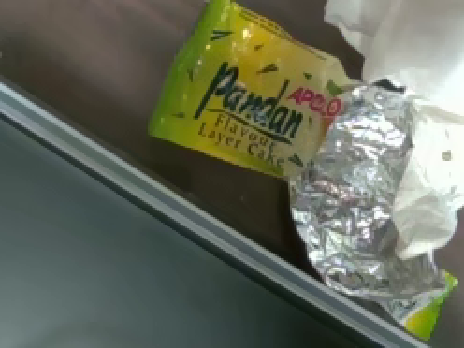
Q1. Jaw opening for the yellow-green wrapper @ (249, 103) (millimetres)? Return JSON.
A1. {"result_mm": 64}

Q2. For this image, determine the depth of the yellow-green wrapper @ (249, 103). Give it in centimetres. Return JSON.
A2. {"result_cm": 22.8}

